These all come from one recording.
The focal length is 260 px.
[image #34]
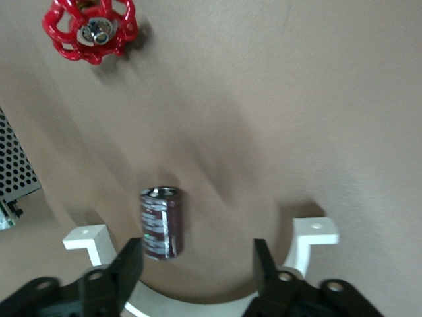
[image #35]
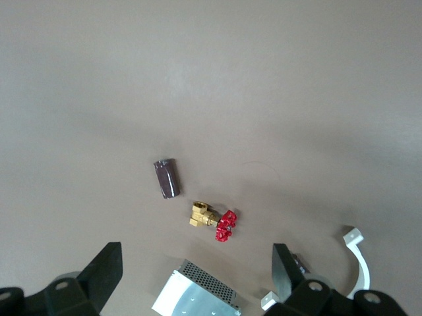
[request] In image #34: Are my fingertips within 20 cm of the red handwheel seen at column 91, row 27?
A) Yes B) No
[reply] A) Yes
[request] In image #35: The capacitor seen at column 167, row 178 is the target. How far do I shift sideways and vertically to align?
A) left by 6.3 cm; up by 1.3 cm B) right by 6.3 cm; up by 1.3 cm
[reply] A) left by 6.3 cm; up by 1.3 cm
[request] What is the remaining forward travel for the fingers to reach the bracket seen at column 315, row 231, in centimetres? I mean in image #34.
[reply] 0.7 cm
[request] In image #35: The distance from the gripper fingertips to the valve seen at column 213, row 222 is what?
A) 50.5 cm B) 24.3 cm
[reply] B) 24.3 cm
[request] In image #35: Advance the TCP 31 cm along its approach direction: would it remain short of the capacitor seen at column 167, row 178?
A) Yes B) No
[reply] B) No
